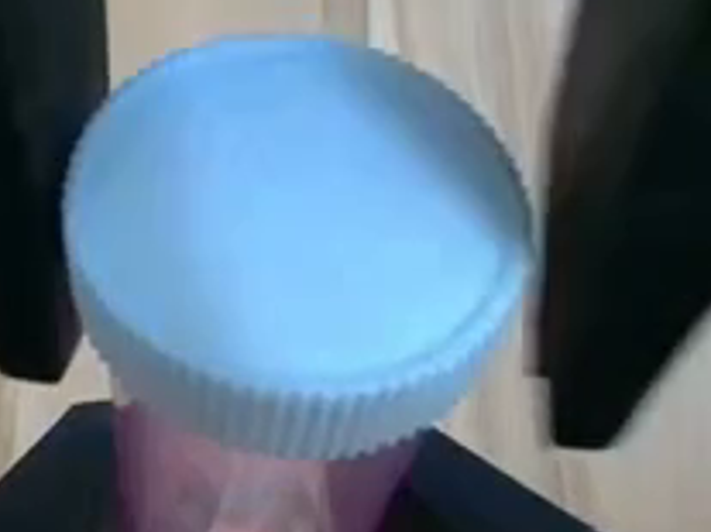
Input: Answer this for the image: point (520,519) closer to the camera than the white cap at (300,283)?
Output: no
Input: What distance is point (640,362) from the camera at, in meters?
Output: 0.07 m
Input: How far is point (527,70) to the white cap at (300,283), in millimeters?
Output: 206 mm
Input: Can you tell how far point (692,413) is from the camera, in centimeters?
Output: 22 cm
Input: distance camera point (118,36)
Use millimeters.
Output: 307 mm
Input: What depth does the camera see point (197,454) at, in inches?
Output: 3 in
